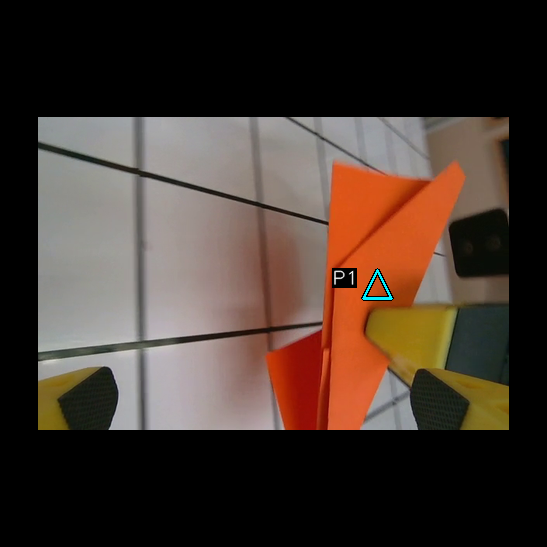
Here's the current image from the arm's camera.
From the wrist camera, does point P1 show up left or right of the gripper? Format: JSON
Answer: {"result": "right"}
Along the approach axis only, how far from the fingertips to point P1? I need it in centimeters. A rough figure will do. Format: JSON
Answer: {"result_cm": 7}
